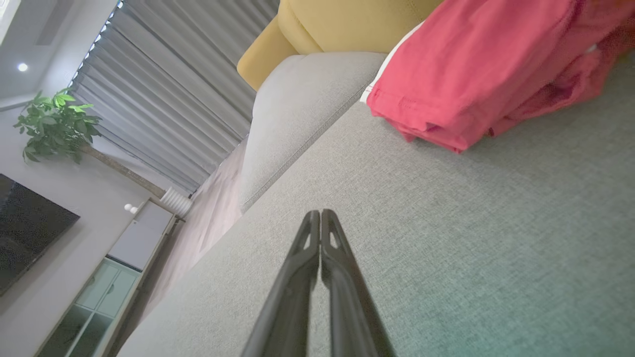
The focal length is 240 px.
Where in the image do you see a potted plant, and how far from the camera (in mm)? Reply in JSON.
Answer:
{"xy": [54, 124], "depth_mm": 2497}

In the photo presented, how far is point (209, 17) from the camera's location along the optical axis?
2.903m

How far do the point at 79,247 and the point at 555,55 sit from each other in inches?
122.94

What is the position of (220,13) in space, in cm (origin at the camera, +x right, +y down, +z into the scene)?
(-118.9, -225.5, 290.2)

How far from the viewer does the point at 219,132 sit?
3595 mm

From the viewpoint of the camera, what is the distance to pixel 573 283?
3.97 inches

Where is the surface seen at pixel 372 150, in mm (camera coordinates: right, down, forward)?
(56, -49, 253)

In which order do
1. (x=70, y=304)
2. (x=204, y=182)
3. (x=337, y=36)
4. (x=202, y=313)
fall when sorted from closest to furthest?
(x=202, y=313) < (x=337, y=36) < (x=70, y=304) < (x=204, y=182)

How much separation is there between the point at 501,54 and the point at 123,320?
2712 millimetres

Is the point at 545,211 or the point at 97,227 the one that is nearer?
the point at 545,211

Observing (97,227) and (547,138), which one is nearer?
(547,138)

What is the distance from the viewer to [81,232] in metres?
2.252

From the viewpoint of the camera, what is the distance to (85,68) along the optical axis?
2904mm

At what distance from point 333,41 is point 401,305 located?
1133 mm

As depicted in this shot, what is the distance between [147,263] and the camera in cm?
225.4

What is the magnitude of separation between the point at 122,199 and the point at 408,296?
3.584m

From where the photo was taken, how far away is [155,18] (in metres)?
2.798

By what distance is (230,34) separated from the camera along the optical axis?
9.948 feet
